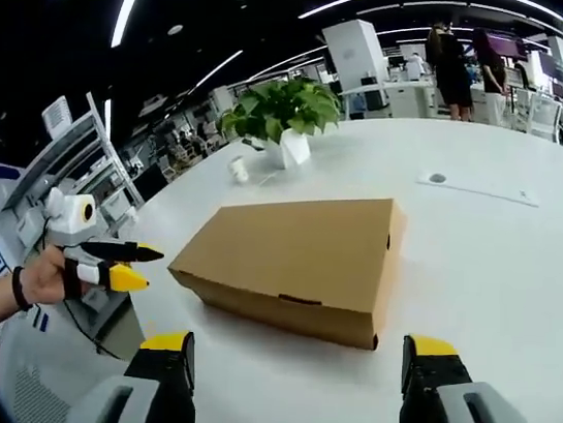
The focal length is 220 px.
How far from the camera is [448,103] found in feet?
5.83

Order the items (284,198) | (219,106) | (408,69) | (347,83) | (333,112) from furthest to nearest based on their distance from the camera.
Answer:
1. (219,106)
2. (347,83)
3. (408,69)
4. (333,112)
5. (284,198)

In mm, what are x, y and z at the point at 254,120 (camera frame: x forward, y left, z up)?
(610, 82, 272)

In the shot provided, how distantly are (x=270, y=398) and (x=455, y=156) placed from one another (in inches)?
25.56

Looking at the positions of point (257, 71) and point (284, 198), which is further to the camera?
point (257, 71)

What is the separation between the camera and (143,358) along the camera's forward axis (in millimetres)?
67

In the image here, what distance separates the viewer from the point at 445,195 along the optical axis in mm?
331

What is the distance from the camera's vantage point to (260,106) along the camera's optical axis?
570 millimetres

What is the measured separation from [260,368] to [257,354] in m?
0.02

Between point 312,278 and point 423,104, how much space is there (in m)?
3.41

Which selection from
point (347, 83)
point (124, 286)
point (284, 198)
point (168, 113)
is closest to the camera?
point (124, 286)

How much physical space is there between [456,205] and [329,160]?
0.41 m

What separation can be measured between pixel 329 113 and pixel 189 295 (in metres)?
0.59

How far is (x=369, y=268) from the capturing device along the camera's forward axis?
0.17 metres

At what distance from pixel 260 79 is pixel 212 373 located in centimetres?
690.7

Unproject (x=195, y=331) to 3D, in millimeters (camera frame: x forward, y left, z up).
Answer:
(291, 141, -186)

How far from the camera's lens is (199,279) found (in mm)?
251

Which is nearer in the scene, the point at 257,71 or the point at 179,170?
the point at 179,170

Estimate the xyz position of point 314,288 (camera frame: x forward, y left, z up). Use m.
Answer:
(0.172, -0.027, -0.063)

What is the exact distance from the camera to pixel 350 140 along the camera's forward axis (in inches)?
30.13

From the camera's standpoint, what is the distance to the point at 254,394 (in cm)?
18.2

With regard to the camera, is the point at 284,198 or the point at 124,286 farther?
the point at 284,198

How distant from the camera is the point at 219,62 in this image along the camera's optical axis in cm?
478.0
